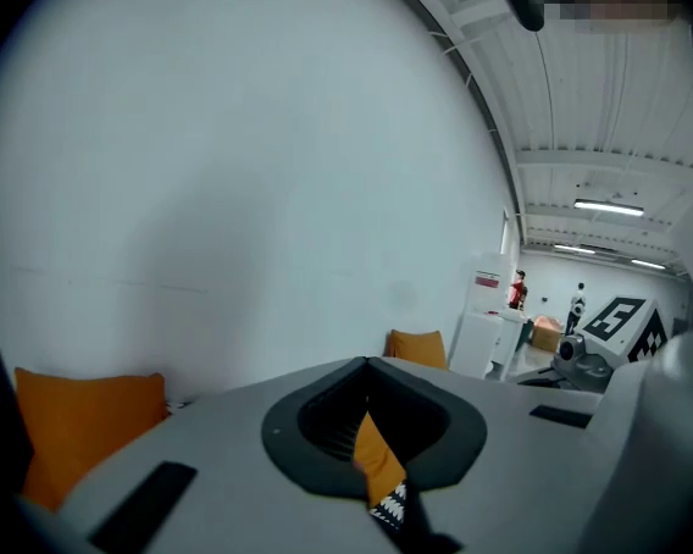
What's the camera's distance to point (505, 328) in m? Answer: roughly 1.668 metres
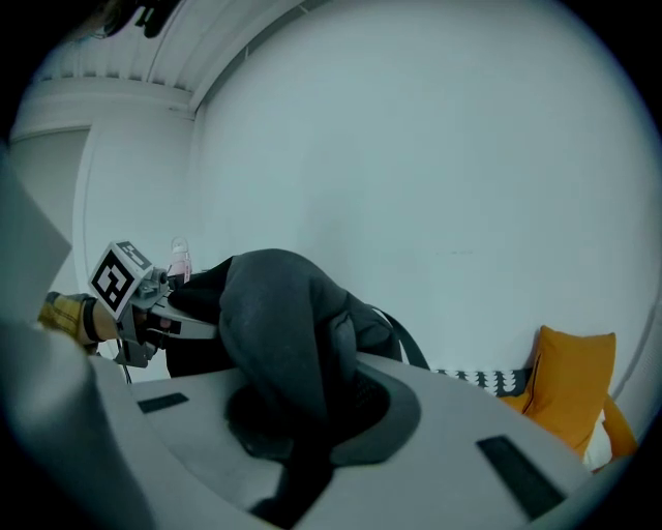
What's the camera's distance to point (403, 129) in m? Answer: roughly 0.323 metres
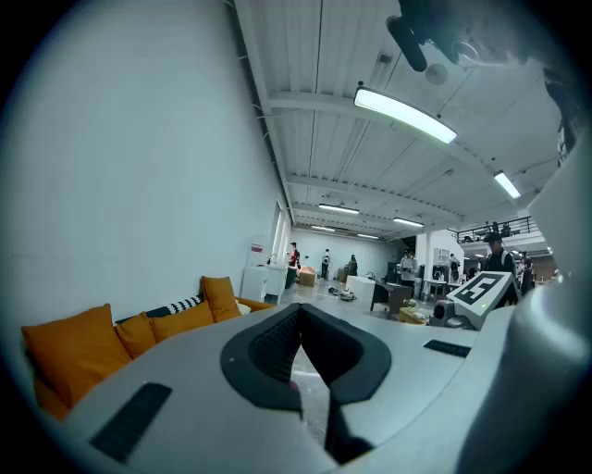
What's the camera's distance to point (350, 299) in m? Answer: roughly 3.768 metres
